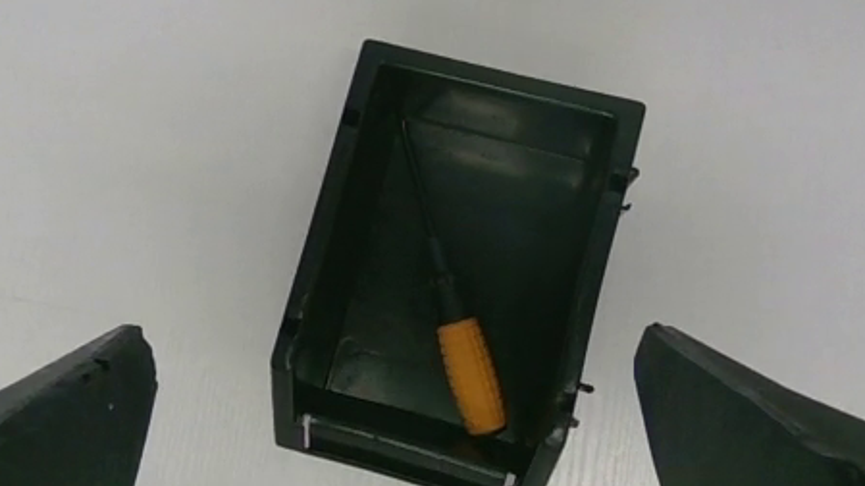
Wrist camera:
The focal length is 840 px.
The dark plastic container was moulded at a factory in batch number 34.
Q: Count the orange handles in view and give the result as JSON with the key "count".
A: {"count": 1}
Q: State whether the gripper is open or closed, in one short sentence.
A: The gripper is open.
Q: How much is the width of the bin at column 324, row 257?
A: 11.7 cm
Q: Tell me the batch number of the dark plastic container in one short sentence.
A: The container's batch number is 34.
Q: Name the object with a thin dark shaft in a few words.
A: a screwdriver
